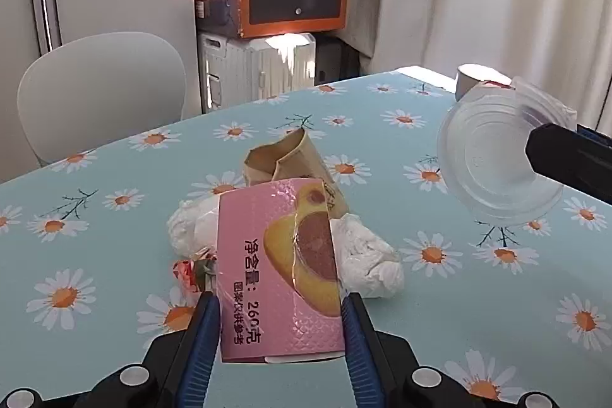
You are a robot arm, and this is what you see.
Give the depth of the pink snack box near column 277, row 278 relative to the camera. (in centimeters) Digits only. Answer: 12.4
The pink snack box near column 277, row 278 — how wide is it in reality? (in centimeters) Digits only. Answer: 4.1
